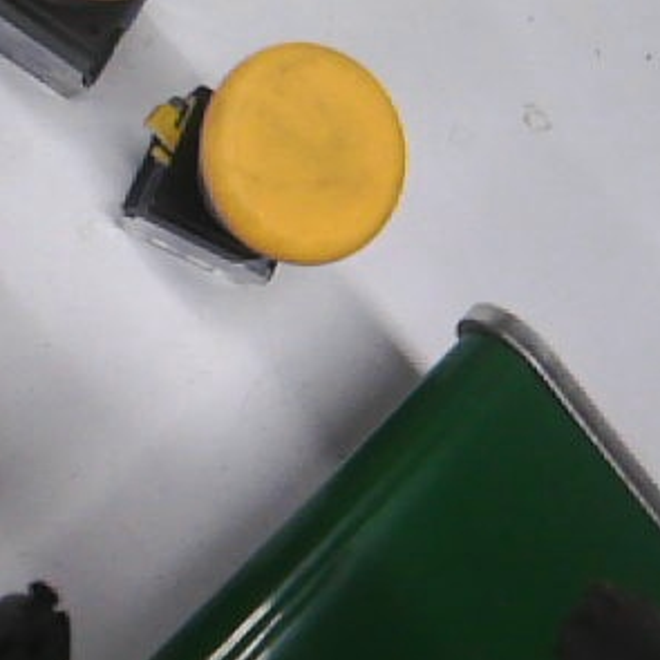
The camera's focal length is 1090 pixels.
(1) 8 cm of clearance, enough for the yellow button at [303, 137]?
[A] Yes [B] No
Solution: A
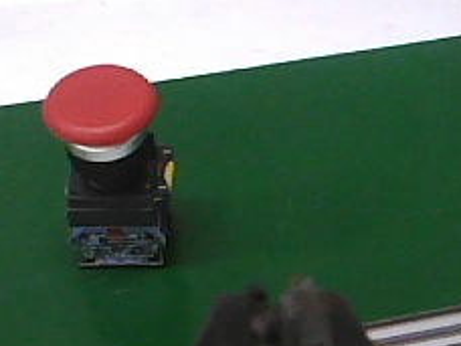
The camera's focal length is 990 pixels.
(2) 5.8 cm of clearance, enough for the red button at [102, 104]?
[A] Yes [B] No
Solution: A
